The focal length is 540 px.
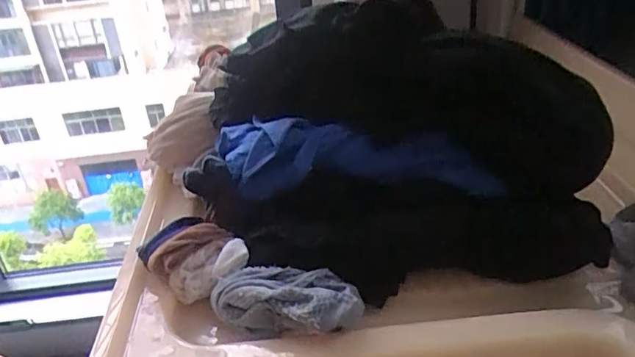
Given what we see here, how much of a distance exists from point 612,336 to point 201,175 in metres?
0.37

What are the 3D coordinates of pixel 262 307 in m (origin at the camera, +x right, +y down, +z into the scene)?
(-0.044, 0.103, 0.431)

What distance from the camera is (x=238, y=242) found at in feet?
1.56

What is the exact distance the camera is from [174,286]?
476 mm

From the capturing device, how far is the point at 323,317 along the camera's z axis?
1.352ft

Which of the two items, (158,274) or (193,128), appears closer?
(158,274)

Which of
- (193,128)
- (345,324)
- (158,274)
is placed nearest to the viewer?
(345,324)

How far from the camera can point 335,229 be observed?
19.22 inches

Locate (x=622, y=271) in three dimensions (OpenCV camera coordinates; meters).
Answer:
(0.275, 0.084, 0.487)

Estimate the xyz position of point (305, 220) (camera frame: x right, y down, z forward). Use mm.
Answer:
(-11, 39, 496)

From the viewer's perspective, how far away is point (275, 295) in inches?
16.83

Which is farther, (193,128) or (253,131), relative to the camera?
(193,128)

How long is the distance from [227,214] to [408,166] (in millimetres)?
177

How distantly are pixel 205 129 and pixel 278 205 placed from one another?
13.2cm

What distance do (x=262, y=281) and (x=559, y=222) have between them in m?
0.28

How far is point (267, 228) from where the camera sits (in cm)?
49.6

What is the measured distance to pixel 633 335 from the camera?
400 mm

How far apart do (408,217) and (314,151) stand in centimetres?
10.7

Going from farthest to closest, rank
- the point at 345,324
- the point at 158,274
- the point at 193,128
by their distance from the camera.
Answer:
the point at 193,128 > the point at 158,274 > the point at 345,324

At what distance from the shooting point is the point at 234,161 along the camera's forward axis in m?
0.51

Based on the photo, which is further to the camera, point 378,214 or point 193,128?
point 193,128

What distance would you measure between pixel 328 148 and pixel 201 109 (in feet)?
0.54

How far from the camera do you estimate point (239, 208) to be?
50.3cm
